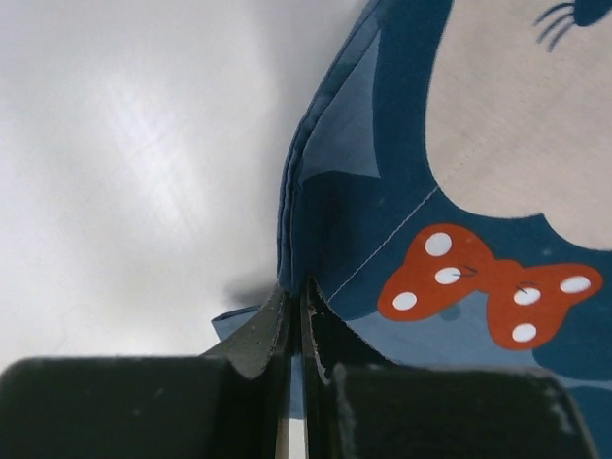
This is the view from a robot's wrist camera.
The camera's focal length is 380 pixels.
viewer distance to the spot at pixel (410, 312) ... 158 millimeters
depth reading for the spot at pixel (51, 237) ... 156 millimeters
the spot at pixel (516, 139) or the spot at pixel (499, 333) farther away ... The spot at pixel (499, 333)
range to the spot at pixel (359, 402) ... 32 millimeters
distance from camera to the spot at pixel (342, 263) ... 147 millimeters
